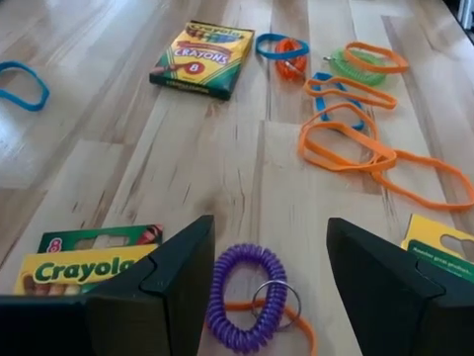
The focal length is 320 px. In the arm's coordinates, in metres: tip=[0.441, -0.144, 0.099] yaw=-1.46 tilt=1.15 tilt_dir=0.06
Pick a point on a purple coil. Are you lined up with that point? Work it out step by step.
Purple coil: pixel (243, 296)
Going straight down, the gripper lands at: (247, 321)
Gap right in the picture ≈ -0.002 m
Gap up in the picture ≈ 0.013 m
Picture right, in the arm's axes = (cos(yaw), sin(yaw)) = (cos(-1.46), sin(-1.46)) = (0.111, -0.994)
Picture up, in the arm's axes = (-sin(yaw), cos(yaw)) = (0.994, 0.111)
Move = gap right * picture right + gap up * picture up = -0.002 * (0.111, -0.994) + 0.013 * (0.994, 0.111) = (0.013, 0.003) m
Goal = tip + move = (0.441, -0.144) + (0.013, 0.003) = (0.454, -0.141) m
Length of the move = sqrt(0.013^2 + 0.003^2) = 0.013 m
Lined up (within 0.02 m)? 0.013 < 0.02, so yes
